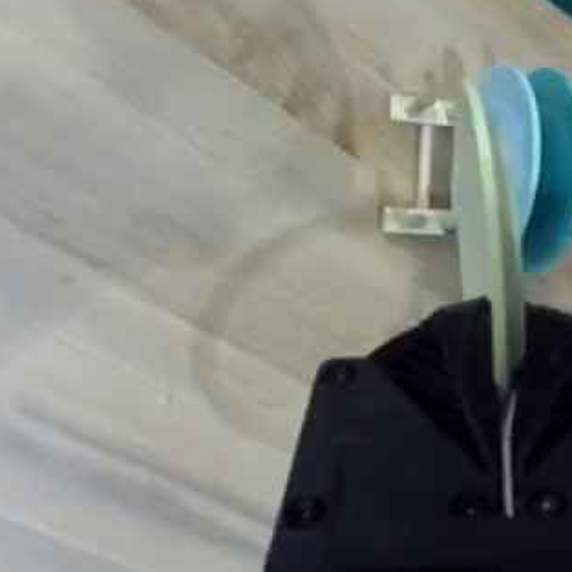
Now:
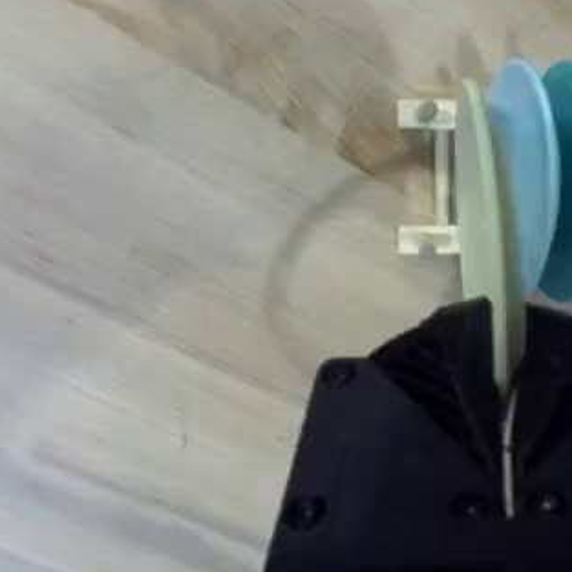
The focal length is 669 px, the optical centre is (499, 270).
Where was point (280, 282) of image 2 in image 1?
[272, 253]
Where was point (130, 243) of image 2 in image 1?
[134, 209]
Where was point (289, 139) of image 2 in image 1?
[290, 124]
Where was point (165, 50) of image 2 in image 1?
[183, 36]
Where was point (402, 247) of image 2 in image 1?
[387, 226]
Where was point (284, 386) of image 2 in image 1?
[269, 351]
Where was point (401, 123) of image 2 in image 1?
[393, 116]
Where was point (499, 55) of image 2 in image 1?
[479, 67]
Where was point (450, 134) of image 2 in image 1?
[435, 129]
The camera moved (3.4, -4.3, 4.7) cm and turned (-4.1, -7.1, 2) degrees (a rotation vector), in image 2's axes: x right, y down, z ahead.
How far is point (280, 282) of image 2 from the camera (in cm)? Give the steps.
In image 1: (272, 253)
Lens distortion: small
With the camera's turn undone = (272, 253) rotated by (4.1, 7.1, -2) degrees = (359, 213)
Disparity in x = 359 − 280 = 79 px
Pixels from centre = 359 − 499 = -140 px
Depth = (focal length × move right − pixels from centre × move ahead) / disparity = (669 × 3.4 − (-140) × 4.7) / 79 = (2274.6 − (-658)) / 79 = 2932.6 / 79 = 37.1 cm
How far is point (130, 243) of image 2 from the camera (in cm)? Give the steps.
In image 1: (134, 209)
Lens distortion: small
With the camera's turn undone = (134, 209) rotated by (4.1, 7.1, -2) degrees = (230, 176)
Disparity in x = 230 − 130 = 100 px
Pixels from centre = 230 − 499 = -269 px
Depth = (focal length × move right − pixels from centre × move ahead) / disparity = (669 × 3.4 − (-269) × 4.7) / 100 = (2274.6 − (-1264.3)) / 100 = 3538.9 / 100 = 35.4 cm
